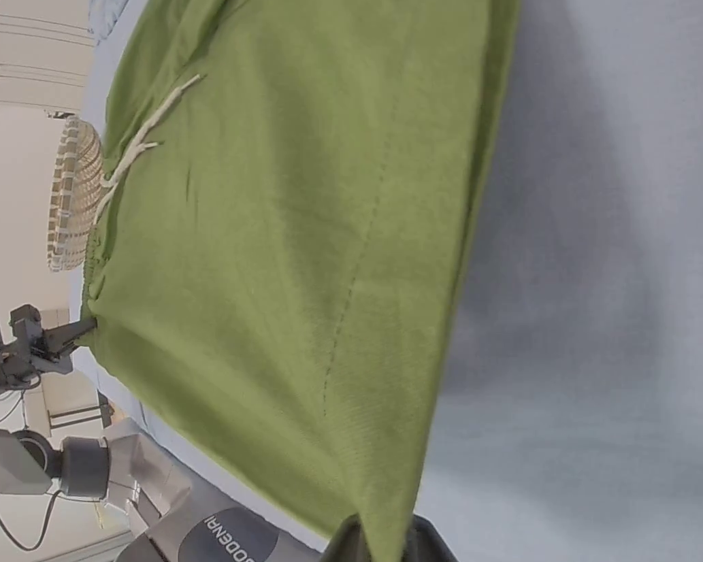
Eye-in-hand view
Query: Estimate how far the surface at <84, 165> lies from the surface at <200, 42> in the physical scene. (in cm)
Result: 37.0 cm or so.
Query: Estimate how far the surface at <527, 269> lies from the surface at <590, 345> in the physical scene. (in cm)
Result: 3.1 cm or so.
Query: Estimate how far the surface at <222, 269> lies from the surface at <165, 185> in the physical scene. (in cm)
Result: 11.2 cm or so.
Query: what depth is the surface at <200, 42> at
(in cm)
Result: The surface at <200, 42> sits about 24.4 cm away.
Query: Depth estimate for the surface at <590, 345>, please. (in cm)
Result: Close to 9.0 cm.
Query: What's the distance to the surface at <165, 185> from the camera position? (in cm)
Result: Maybe 26.0 cm.
